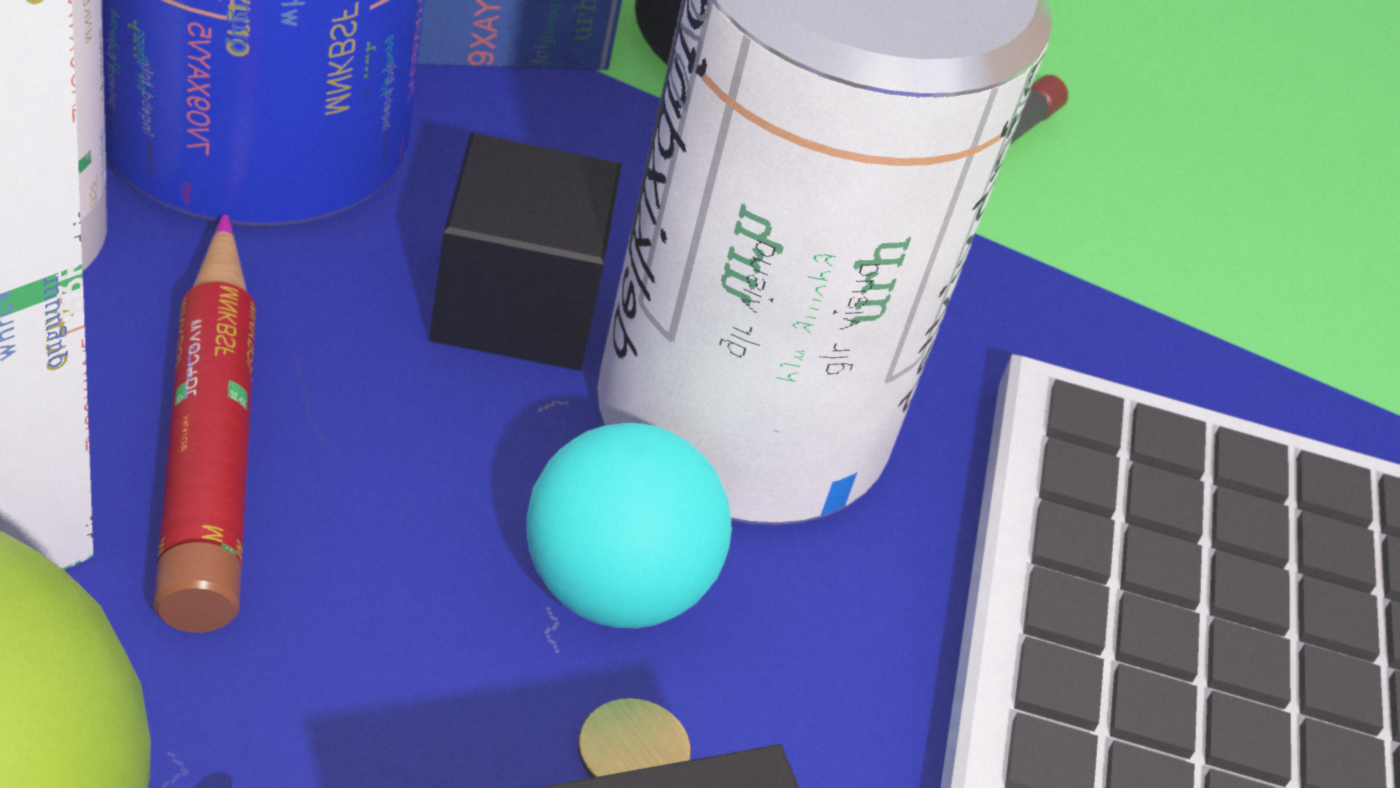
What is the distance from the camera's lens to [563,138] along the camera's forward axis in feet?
1.638

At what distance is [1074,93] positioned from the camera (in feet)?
1.830

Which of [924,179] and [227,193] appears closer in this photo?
[924,179]

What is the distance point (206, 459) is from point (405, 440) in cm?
4.8

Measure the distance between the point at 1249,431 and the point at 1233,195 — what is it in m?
0.109

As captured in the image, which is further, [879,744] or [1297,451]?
[1297,451]

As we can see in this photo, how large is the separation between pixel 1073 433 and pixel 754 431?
8.0 cm

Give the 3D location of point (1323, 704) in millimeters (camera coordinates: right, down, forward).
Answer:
(123, 61, 395)

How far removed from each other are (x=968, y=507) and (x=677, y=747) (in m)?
0.097

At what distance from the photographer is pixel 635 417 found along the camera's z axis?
41.3cm

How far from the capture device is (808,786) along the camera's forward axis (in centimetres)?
37.9

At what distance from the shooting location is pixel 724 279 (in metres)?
0.374

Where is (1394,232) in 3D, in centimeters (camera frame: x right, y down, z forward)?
(18.8, -4.4, 54.1)

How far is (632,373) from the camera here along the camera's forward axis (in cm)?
40.8

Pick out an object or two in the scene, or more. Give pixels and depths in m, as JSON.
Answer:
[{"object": "ball", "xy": [628, 525], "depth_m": 0.369}, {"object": "coin", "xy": [631, 738], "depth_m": 0.376}]

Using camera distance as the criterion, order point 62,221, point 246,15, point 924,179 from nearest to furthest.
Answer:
point 62,221
point 924,179
point 246,15

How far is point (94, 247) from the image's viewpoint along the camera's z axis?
0.437m

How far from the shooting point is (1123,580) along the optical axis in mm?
409
